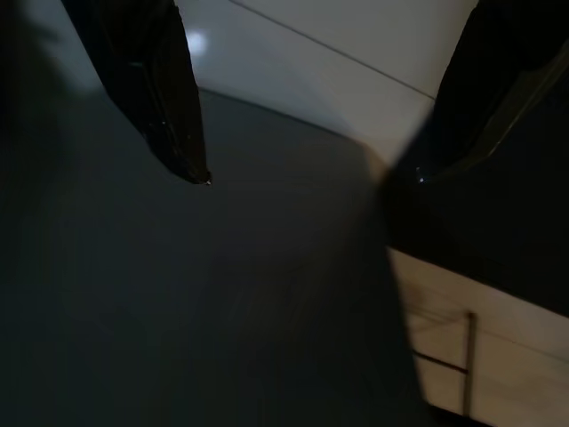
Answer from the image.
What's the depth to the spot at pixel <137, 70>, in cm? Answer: 6.7
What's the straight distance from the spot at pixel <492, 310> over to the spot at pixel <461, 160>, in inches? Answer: 37.8
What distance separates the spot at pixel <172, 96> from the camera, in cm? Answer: 7.9
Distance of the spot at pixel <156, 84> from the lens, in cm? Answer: 7.1
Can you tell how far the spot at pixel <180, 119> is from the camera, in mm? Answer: 85
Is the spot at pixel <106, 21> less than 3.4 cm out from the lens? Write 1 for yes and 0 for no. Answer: 0
